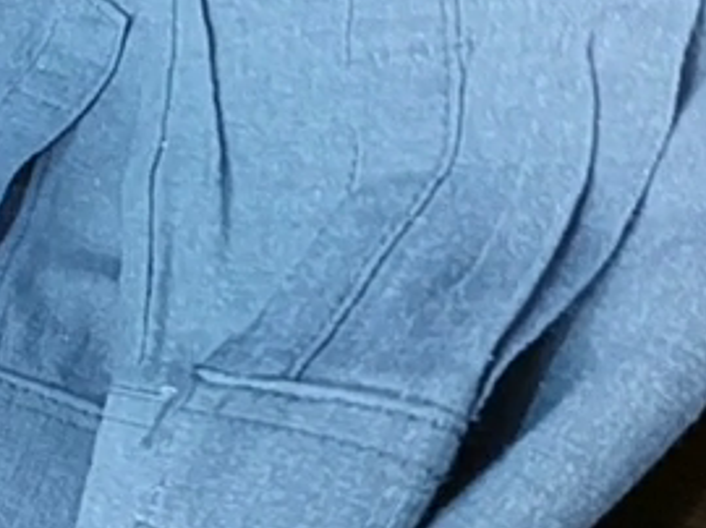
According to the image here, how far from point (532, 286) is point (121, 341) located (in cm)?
10.2

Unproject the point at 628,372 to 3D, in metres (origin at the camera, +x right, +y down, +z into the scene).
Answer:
(0.035, 0.013, 0.108)

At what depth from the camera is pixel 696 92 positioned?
0.362 ft

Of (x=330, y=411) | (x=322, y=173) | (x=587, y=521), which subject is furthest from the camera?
(x=322, y=173)

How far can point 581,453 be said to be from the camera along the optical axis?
0.353ft

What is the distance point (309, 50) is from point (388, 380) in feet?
0.215

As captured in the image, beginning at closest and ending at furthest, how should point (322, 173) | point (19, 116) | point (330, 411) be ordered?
point (330, 411) → point (322, 173) → point (19, 116)

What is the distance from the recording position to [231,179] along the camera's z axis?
0.570 ft

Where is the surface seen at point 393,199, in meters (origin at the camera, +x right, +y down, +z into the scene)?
(0.007, -0.010, 0.143)

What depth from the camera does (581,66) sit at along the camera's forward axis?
121 millimetres

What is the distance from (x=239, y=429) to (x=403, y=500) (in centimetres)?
3.5

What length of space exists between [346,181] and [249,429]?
0.148ft

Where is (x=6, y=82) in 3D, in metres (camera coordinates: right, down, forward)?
(-0.096, -0.051, 0.231)

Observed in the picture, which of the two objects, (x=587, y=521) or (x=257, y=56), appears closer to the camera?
(x=587, y=521)

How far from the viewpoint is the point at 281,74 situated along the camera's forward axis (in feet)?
0.540

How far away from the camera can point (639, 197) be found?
4.50 inches

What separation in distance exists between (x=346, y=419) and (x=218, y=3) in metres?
0.095

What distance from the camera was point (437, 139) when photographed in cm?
13.8

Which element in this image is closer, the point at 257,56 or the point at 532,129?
the point at 532,129

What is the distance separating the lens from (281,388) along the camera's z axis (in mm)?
138

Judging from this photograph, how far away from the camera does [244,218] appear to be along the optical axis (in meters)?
0.170
